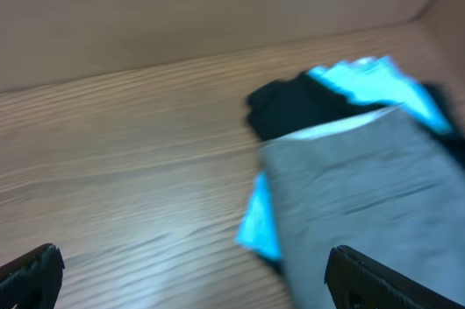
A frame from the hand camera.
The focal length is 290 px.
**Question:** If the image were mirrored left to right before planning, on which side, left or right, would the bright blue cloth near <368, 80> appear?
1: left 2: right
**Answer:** 1

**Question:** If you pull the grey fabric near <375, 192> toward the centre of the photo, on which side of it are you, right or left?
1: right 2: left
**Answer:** 2

